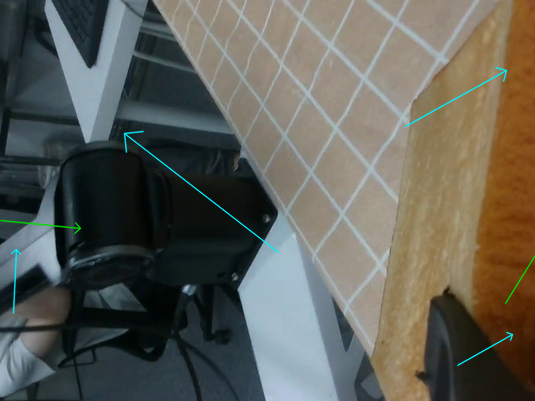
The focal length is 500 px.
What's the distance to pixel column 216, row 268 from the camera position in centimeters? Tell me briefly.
The depth is 44.6 centimetres.
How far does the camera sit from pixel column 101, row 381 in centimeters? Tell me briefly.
Its depth is about 302.3 centimetres.
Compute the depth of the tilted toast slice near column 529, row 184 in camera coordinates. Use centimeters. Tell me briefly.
Close to 8.6 centimetres.
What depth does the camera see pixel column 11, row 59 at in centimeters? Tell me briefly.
Its depth is about 275.7 centimetres.
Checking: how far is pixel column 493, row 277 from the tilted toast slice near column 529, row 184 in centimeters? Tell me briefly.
About 1.7 centimetres.
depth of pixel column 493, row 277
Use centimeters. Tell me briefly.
I'd estimate 8.7 centimetres.
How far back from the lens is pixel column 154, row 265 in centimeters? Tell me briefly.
40.2 centimetres, roughly.
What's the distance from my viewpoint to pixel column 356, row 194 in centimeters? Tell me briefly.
It's about 34.8 centimetres away.
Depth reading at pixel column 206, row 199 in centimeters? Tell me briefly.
40.2 centimetres from the camera.
